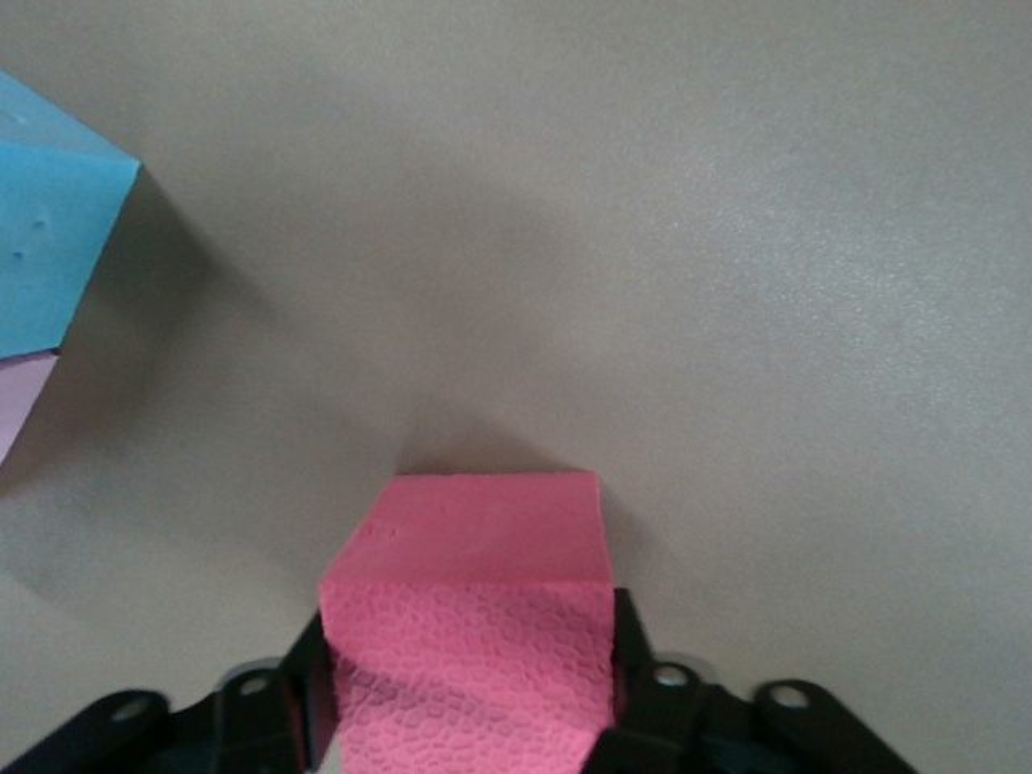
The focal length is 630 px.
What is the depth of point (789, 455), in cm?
16.9
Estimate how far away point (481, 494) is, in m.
0.162
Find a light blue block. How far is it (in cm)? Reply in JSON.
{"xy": [66, 181], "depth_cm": 14.1}
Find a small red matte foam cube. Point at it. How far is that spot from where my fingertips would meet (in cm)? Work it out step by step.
Where the fingertips would meet: pixel (479, 616), depth ≈ 16.4 cm
Small red matte foam cube: pixel (468, 595), depth ≈ 12.0 cm
Forward = object depth − fingertip depth = 12.0 − 16.4 = -4.4 cm
Right of the fingertips ≈ 0.1 cm
Down from the fingertips ≈ -2.0 cm
Distance = √(forward² + right² + down²) = √((-4.4)² + 0.1² + (-2.0)²) = 4.8 cm
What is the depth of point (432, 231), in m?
0.159
